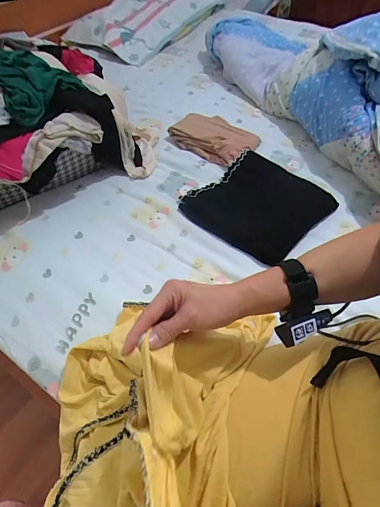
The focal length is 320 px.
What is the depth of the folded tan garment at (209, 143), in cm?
91.8
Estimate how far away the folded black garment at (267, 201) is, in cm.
74.3
